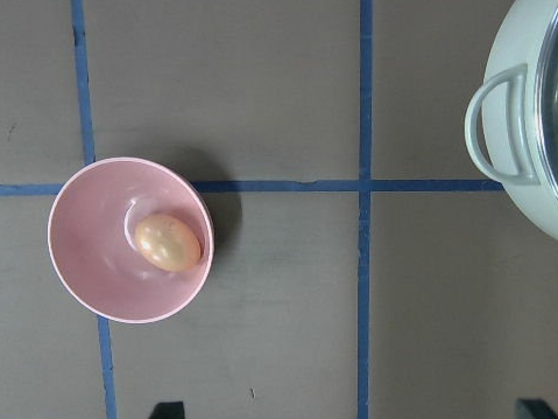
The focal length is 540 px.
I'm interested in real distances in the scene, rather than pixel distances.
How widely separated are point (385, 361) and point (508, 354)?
109mm

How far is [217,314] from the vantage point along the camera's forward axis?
494 mm

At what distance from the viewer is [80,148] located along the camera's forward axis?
0.483m

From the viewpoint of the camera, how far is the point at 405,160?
44.8 cm

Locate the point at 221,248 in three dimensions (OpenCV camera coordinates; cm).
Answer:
(-5.1, 3.4, 48.2)

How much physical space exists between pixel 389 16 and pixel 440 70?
0.060m

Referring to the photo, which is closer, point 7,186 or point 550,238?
point 550,238

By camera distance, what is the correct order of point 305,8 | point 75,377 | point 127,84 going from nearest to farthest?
1. point 305,8
2. point 127,84
3. point 75,377

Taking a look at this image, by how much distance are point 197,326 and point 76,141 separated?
0.196 metres

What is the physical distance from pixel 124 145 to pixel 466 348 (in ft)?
1.149

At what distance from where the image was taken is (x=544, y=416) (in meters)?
0.129

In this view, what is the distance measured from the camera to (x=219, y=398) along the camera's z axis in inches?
19.99

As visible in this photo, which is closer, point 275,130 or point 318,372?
point 275,130

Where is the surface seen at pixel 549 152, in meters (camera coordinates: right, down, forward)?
(0.156, -0.033, 0.304)

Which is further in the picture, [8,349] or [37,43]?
[8,349]

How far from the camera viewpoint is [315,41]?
44.1 cm

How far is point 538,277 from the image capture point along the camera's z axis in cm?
45.0

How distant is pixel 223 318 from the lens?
0.493 m

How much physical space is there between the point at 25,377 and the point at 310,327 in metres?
0.282

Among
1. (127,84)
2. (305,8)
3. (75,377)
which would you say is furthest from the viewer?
(75,377)

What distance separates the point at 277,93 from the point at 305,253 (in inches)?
5.48

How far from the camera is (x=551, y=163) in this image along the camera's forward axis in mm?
304

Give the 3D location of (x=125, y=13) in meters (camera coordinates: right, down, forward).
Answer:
(-0.128, -0.163, 0.458)
